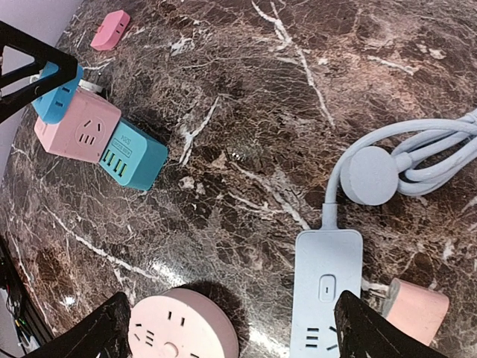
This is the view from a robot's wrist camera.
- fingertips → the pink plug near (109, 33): 37.7 centimeters
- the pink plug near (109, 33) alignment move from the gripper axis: Left 17.7 centimeters; up 14.9 centimeters
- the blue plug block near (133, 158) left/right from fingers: Left 8.9 centimeters
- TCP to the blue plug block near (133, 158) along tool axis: 14.0 centimeters
